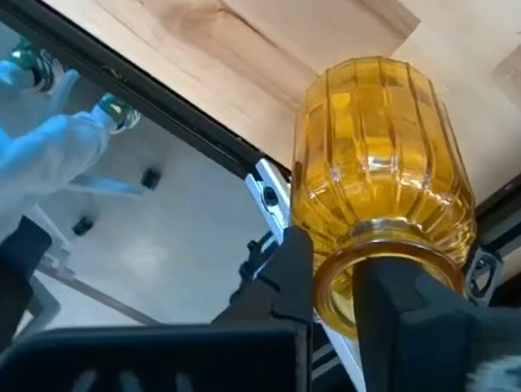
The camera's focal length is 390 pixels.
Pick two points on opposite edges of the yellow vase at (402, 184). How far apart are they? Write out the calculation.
Real size: about 5.1 cm
Endpoints: (291, 215), (463, 168)
Size in the image = sqrt((463 - 291)^2 + (215 - 168)^2) = 178 px
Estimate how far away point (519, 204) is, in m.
0.182
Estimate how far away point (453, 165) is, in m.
0.108
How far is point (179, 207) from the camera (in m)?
1.194
